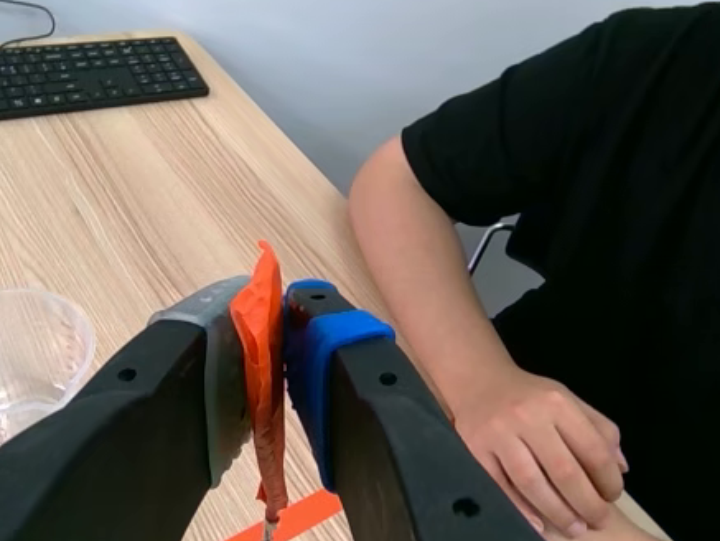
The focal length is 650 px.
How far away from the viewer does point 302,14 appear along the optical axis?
0.84 m

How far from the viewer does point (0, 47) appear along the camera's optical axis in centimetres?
72.0

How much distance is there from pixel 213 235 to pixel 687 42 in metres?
0.43

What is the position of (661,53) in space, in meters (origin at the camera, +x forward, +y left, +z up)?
(0.510, -0.235, 0.169)

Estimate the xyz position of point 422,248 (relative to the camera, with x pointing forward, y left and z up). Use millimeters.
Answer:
(564, -54, 19)

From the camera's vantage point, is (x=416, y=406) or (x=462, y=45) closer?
(x=416, y=406)

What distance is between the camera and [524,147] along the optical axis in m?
0.56

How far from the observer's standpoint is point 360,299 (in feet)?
1.93

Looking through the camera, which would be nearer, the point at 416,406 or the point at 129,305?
the point at 416,406

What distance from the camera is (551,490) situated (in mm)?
392

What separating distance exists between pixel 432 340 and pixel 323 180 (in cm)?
26.1

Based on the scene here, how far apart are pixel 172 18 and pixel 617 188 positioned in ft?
2.03

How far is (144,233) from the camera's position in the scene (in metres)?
0.58

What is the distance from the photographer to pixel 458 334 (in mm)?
511

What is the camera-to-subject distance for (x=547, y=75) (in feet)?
1.82

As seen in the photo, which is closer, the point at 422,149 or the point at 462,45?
the point at 422,149

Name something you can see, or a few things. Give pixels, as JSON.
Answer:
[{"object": "orange-red tag", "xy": [262, 366]}]

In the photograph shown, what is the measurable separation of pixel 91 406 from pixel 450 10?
82.9 centimetres
